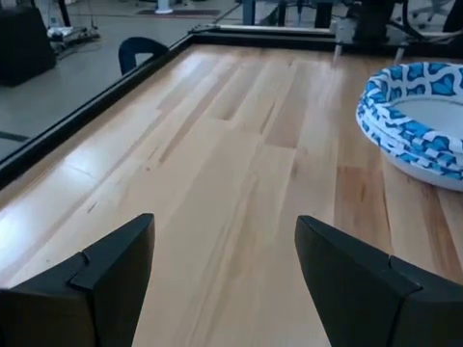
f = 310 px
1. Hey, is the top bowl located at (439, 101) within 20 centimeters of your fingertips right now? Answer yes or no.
no
